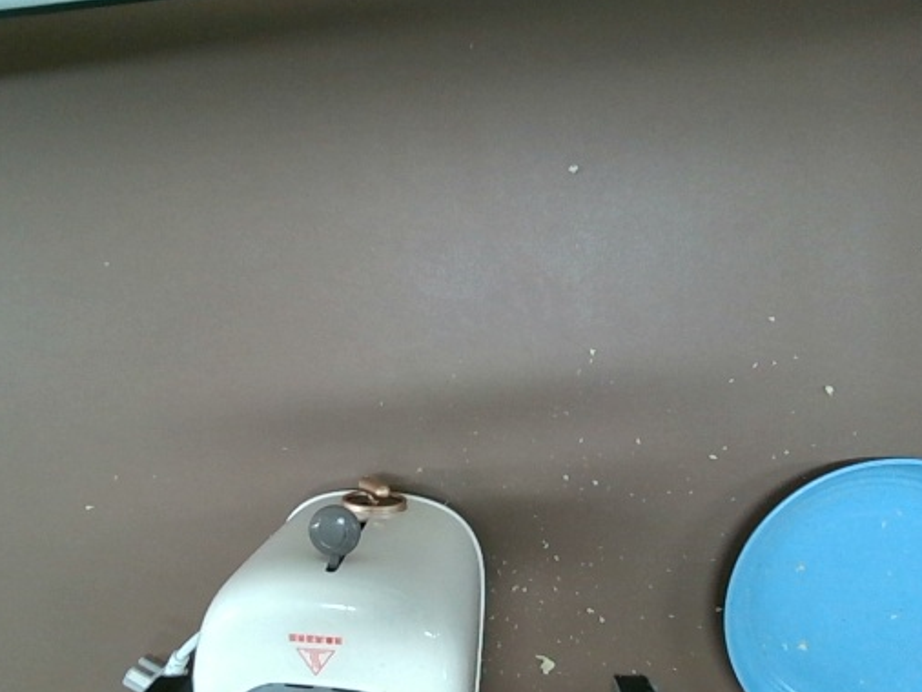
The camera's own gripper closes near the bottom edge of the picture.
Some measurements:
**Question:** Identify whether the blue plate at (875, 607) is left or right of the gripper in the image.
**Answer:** Right, I think.

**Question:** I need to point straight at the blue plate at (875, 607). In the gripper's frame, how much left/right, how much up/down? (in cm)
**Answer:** Shift 28.2 cm right and 8.1 cm down.

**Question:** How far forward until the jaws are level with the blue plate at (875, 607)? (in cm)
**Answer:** Roughly 27.9 cm.

